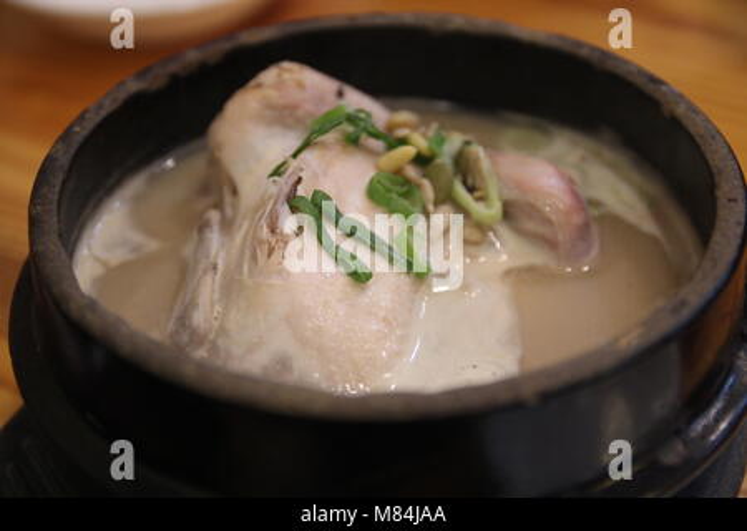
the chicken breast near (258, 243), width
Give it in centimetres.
about 7.5 cm
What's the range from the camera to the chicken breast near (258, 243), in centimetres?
about 34.9 cm
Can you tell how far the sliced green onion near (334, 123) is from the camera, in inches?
about 15.0 in
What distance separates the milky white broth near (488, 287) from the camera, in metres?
about 0.372 m
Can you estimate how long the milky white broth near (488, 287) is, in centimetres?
about 16.0 cm
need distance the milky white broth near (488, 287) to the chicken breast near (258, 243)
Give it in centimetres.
about 6.2 cm
